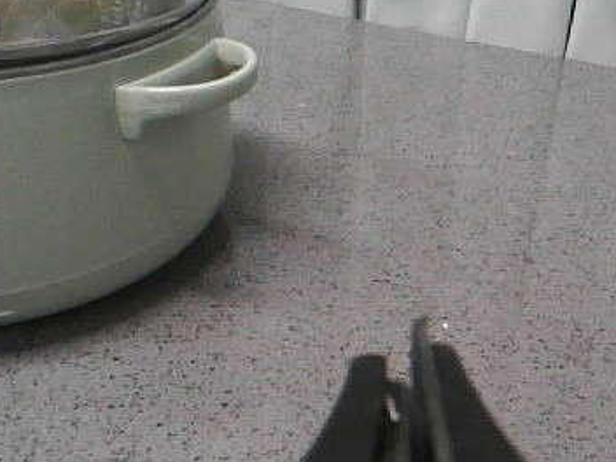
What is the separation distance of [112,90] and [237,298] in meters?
0.131

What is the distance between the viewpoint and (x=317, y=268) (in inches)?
18.47

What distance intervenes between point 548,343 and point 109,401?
8.12 inches

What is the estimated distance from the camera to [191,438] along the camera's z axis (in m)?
0.369

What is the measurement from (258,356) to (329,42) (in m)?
0.411

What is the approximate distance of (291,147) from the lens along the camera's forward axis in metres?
0.585

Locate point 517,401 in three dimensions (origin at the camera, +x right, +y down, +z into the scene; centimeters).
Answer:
(9.4, 7.7, 38.8)

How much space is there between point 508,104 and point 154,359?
1.216 feet

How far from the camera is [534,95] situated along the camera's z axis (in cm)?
67.1

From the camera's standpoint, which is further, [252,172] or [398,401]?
[252,172]

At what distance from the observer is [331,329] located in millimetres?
426

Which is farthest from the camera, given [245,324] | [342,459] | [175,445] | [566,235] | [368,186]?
[368,186]

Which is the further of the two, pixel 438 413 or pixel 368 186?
pixel 368 186

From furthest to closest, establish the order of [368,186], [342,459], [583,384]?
[368,186] > [583,384] > [342,459]

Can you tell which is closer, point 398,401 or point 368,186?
point 398,401

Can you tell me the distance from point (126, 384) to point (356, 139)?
10.58 inches

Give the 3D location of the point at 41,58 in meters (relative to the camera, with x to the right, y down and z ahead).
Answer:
(-0.103, -0.067, 0.346)

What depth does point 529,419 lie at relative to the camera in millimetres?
378

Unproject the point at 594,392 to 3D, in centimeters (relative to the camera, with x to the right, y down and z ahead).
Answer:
(13.2, 7.5, 39.2)

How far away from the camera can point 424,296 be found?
45.0cm

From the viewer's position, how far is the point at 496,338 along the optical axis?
0.423 m

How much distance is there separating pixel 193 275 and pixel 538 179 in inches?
9.42

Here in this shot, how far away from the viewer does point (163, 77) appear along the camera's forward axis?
1.247 feet
